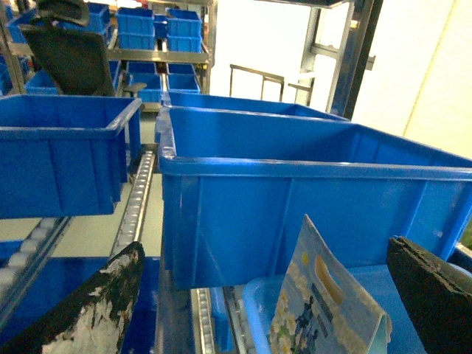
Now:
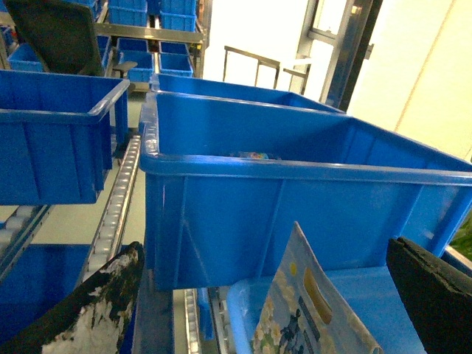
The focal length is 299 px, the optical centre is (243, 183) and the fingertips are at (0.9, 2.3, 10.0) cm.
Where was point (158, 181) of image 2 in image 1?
[176, 182]
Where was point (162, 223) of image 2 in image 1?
[180, 223]
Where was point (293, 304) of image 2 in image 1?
[306, 293]
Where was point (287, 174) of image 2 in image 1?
[296, 173]
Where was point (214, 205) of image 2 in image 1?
[228, 204]
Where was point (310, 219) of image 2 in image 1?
[319, 217]
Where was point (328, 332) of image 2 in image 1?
[340, 311]
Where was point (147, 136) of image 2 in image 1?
[164, 144]
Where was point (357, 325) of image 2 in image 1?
[365, 298]
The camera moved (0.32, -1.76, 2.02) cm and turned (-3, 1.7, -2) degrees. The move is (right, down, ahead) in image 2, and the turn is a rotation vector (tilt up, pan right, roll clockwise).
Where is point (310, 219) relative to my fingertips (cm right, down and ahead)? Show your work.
Match in image 1: (319, 217)
Lens distortion: small
Corrected for the turn = (319, 217) rotated by (3, -1.7, 2) degrees = (308, 203)
Shift in y = 203 - 219 = -16 px
Pixels from centre = 203 - 183 = 20 px
Depth = (focal length * move down - pixels from centre * move ahead) / shift = (299 * (-1.76) - 20 * 2.02) / (-16) = (-526.24 - 40.4) / (-16) = -566.64 / (-16) = 35.4 cm
Right of the camera = (x - centre x) * depth / focal length = (310 - 243) * 35.4 / 299 = 7.9 cm
Down from the camera = (y - centre y) * depth / focal length = (219 - 183) * 35.4 / 299 = 4.3 cm
Offset = (right, down, depth) - fingertips = (7.9, 4.3, 35.4) - (0.9, 2.3, 10.0) = (7.0, 2.0, 25.4) cm
Between the fingers? no
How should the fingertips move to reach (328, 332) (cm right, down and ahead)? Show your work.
Match in image 1: (340, 311)
Lens distortion: small
Corrected for the turn = (340, 311) rotated by (3, -1.7, 2) degrees = (324, 295)
Shift in y = 295 - 332 = -37 px
Pixels from centre = 295 - 183 = 112 px
Depth = (focal length * move down - pixels from centre * move ahead) / shift = (299 * (-1.76) - 112 * 2.02) / (-37) = (-526.24 - 226.24) / (-37) = -752.48 / (-37) = 20.3 cm
Right of the camera = (x - centre x) * depth / focal length = (328 - 243) * 20.3 / 299 = 5.8 cm
Down from the camera = (y - centre y) * depth / focal length = (332 - 183) * 20.3 / 299 = 10.1 cm
Offset = (right, down, depth) - fingertips = (5.8, 10.1, 20.3) - (0.9, 2.3, 10.0) = (4.9, 7.8, 10.3) cm
Between the fingers? no
